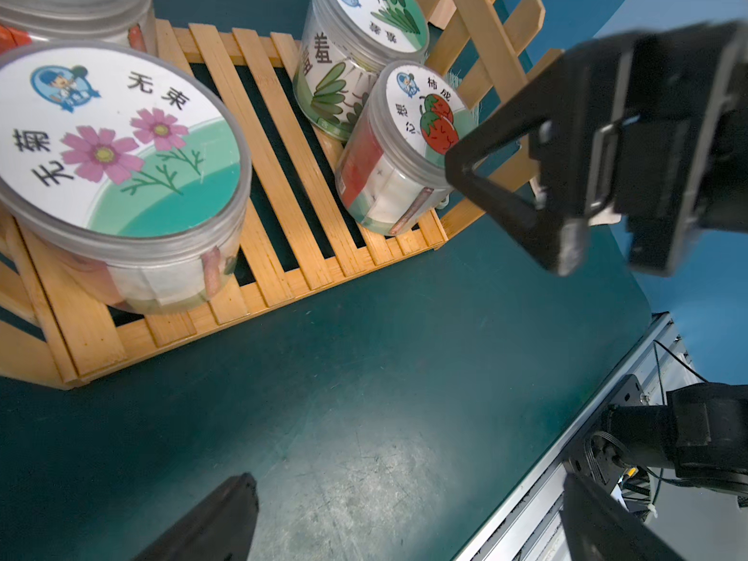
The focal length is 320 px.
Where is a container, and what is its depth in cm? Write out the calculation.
Pixel: (106, 149)
Endpoints: (41, 238), (197, 82)
Size in pixels = sqrt((197 - 41)^2 + (238 - 82)^2) = 221 px
Actual size ≈ 8.0 cm
Distance from the camera = focal length * actual size / size in pixels = 320 * 8.0 / 221 = 11.6 cm
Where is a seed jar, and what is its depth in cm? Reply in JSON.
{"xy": [391, 183], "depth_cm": 21.7}
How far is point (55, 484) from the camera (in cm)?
15.8
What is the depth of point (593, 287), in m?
0.464
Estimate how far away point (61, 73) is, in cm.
11.3
